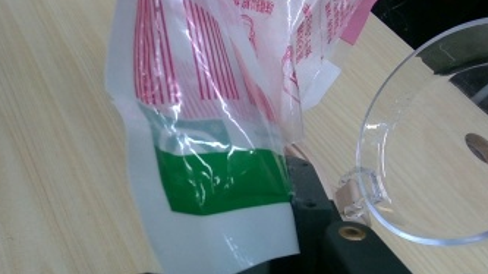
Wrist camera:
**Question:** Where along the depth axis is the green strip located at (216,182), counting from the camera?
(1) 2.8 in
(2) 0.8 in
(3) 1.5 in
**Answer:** (1)

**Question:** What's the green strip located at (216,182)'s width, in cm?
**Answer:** 1.3 cm

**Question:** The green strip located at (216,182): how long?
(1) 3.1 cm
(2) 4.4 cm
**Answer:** (1)

